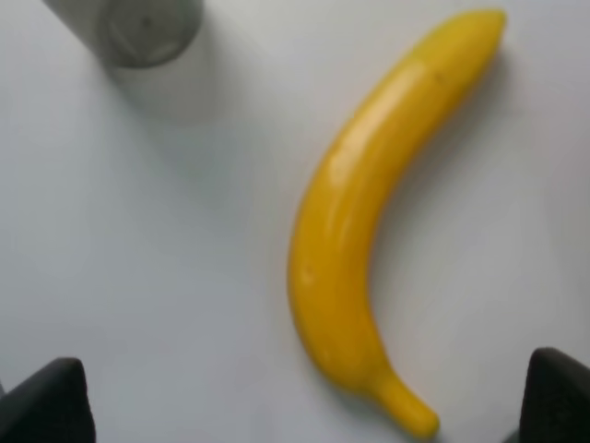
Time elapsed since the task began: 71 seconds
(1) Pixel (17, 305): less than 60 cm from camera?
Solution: Yes
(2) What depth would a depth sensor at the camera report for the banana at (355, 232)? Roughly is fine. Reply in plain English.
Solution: About 23 cm from the camera.
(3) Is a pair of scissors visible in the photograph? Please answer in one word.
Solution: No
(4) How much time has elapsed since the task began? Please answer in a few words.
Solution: 71 seconds
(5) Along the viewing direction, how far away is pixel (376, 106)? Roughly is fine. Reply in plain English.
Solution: Looks like 24 cm.
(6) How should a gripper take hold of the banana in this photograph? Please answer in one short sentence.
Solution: It should grasp the banana gently across the middle of its curved body.
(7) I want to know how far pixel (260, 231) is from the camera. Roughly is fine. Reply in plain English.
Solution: I'd estimate 27 cm.
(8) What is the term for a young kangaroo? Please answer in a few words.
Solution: A joey
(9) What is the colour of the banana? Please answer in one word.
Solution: Yellow
